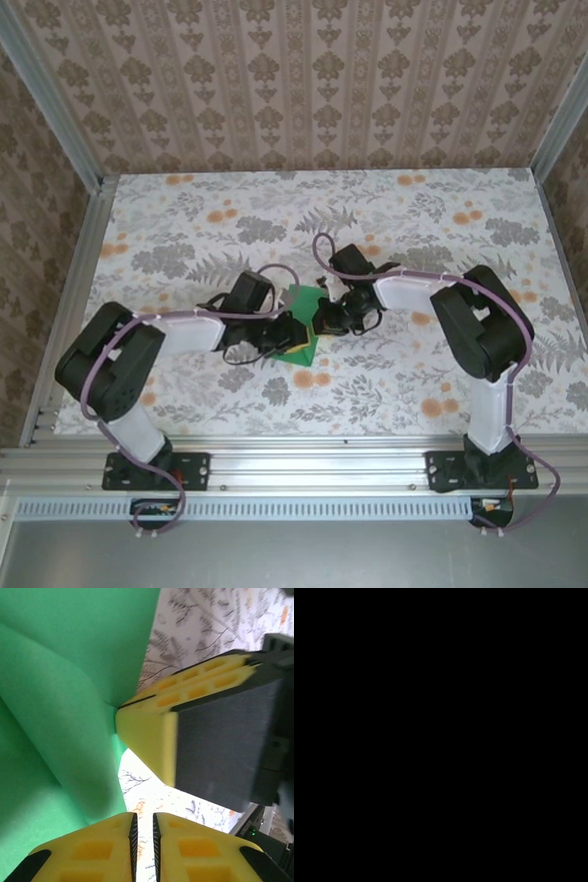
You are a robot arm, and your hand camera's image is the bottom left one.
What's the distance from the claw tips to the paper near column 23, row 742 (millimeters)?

It's 56 millimeters.

